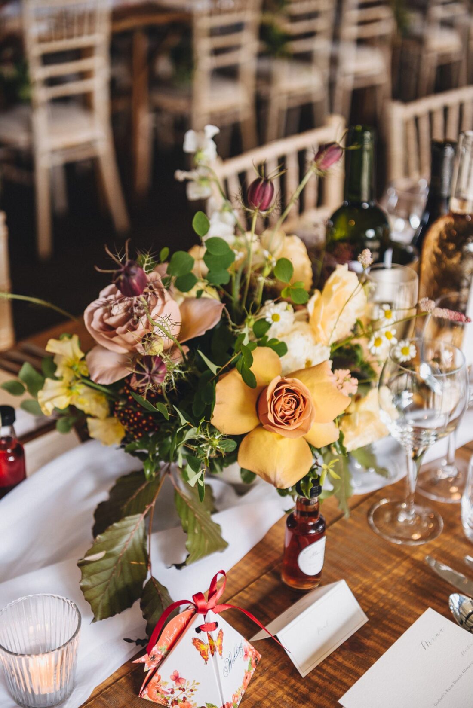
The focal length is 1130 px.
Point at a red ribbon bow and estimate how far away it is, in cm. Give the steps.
Position in the image: (203, 610)
Edge pixels: (159, 619), (252, 614)
Span in the image = √((252 − 159)² + (619 − 614)²) = 93 px
Actual span ≈ 7.6 cm
Distance = focal length × actual span / span in the image = 1130 × 7.6 / 93 = 92.3 cm
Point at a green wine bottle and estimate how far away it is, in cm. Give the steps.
Position in the image: (358, 206)
Edge pixels: (354, 268), (362, 125)
Span in the image = √((362 − 354)² + (268 − 125)²) = 143 px
Actual span ≈ 16.7 cm
Distance = focal length × actual span / span in the image = 1130 × 16.7 / 143 = 132.0 cm
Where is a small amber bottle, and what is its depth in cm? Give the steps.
Position in the image: (304, 543)
Edge pixels: (300, 589), (313, 485)
Span in the image = √((313 − 300)² + (589 − 485)²) = 105 px
Actual span ≈ 9.5 cm
Distance = focal length × actual span / span in the image = 1130 × 9.5 / 105 = 102.2 cm
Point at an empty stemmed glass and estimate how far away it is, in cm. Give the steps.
Position in the image: (418, 425)
Edge pixels: (402, 543), (429, 340)
Span in the image = √((429 − 402)² + (543 − 340)²) = 205 px
Actual span ≈ 19.7 cm
Distance = focal length × actual span / span in the image = 1130 × 19.7 / 205 = 108.6 cm
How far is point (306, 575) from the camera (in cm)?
103.5
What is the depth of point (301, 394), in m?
0.94
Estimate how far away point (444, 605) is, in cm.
102.7
